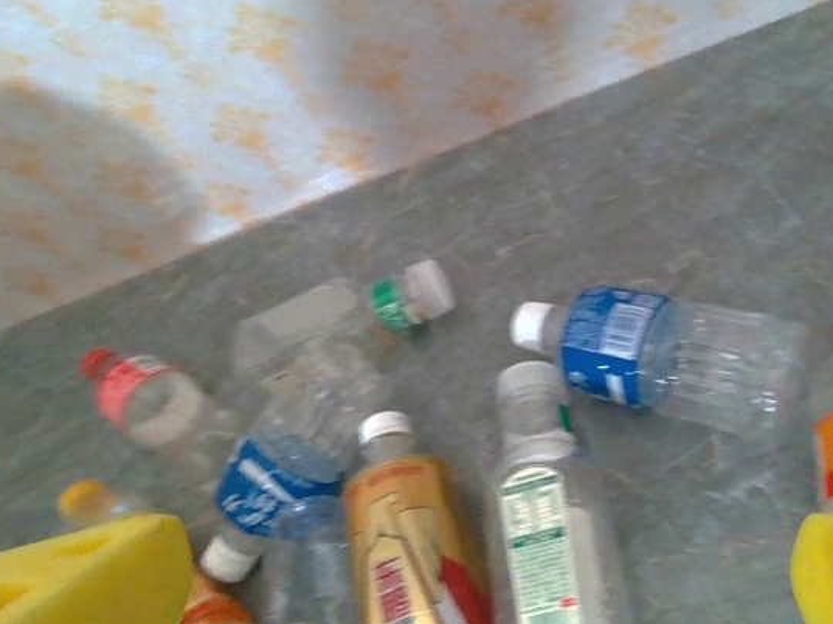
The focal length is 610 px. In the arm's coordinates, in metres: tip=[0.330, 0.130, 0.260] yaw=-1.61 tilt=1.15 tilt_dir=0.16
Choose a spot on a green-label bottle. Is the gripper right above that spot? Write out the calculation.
Green-label bottle: pixel (545, 545)
Spot straight below the gripper: below the picture
Gap right in the picture ~ -0.052 m
Gap up in the picture ~ 0.055 m
Picture right, in the arm's axes = (cos(yaw), sin(yaw)) = (cos(-1.61), sin(-1.61)) = (-0.039, -0.999)
Picture up, in the arm's axes = (-sin(yaw), cos(yaw)) = (0.999, -0.039)
Move = gap right * picture right + gap up * picture up = -0.052 * (-0.039, -0.999) + 0.055 * (0.999, -0.039) = (0.057, 0.050) m
Goal = tip + move = (0.330, 0.130) + (0.057, 0.050) = (0.387, 0.180) m
Distance to move = sqrt(0.057**2 + 0.050**2) = 0.076 m
Lined up (within 0.02 m)? 0.076 >= 0.02, so no
